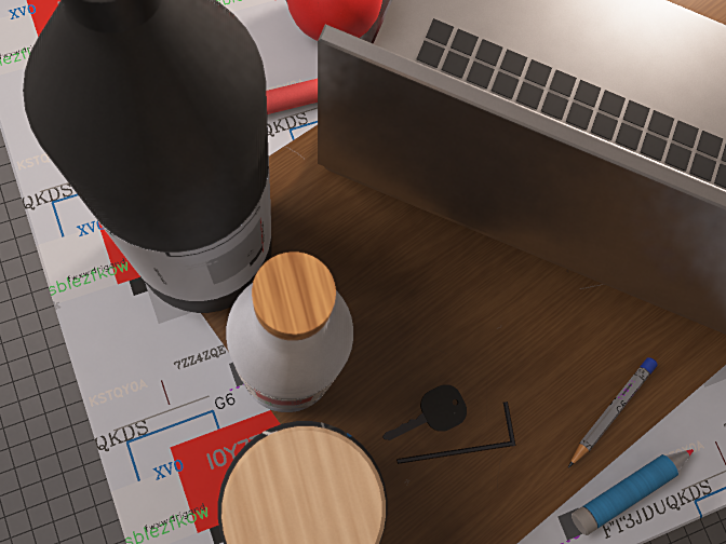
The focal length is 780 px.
Say which is nearer to the lens: the bottle at <291, 336> or the laptop at <588, 184>.
Answer:
the bottle
how far is it the key at <435, 411> to the laptop at <588, 184>
Answer:
0.201 metres
What's the camera's distance to pixel <464, 194>?
Answer:
0.461 metres
